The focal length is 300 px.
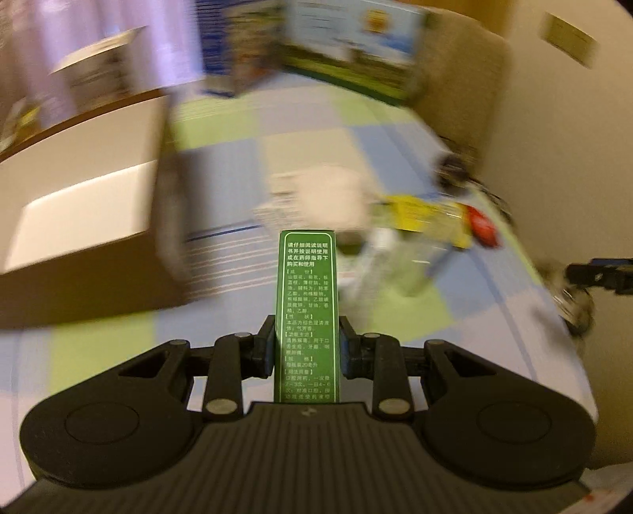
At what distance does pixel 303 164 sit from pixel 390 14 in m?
0.322

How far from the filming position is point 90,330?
247 millimetres

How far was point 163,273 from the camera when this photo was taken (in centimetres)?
22.1

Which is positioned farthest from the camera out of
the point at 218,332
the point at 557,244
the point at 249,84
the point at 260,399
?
the point at 557,244

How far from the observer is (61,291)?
0.638 feet

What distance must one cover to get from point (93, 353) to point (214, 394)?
0.272 metres

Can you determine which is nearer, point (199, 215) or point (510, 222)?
point (199, 215)

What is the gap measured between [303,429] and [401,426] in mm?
21

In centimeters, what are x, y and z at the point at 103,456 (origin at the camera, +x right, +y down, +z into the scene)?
(-4.0, 4.0, 3.6)

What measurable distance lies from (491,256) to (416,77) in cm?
40.5

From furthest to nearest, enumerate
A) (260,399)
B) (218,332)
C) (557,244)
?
(557,244) → (218,332) → (260,399)

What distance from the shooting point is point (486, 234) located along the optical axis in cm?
31.2

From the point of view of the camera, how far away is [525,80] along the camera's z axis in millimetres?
584

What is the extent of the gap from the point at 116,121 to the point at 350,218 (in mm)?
335

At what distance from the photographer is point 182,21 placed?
1.603 ft

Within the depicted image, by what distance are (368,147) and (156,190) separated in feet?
1.043

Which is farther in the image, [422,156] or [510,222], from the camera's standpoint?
[510,222]

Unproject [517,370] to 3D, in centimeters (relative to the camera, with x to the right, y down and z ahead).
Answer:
(22.2, 12.7, 23.9)

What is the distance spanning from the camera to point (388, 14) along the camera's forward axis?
0.373 metres

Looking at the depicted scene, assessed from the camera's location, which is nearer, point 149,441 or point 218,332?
point 149,441

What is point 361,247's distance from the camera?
0.307 metres

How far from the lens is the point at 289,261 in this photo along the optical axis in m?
0.149

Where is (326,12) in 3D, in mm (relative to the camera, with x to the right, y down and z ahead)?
(33, -455, 427)
